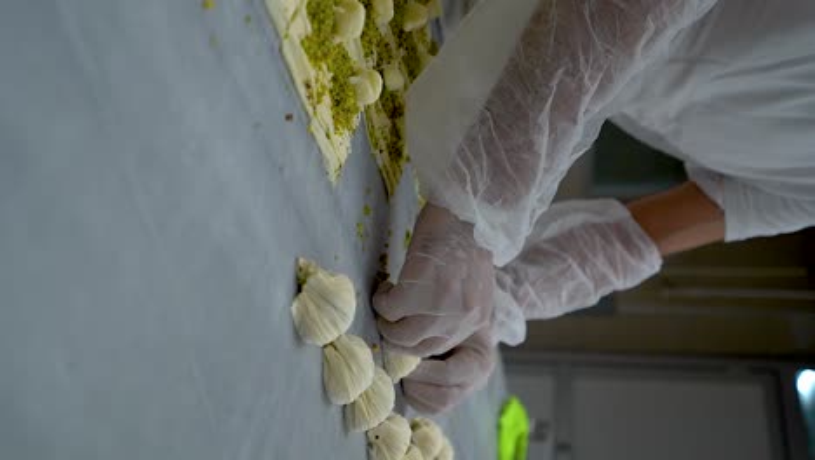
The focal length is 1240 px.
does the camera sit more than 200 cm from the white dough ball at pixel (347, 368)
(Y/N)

N.

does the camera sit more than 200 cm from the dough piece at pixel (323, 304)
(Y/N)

N.

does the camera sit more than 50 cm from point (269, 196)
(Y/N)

Y.

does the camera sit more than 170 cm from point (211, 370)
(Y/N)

N.

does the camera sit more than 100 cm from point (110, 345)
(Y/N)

N.

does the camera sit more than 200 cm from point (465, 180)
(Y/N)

N.

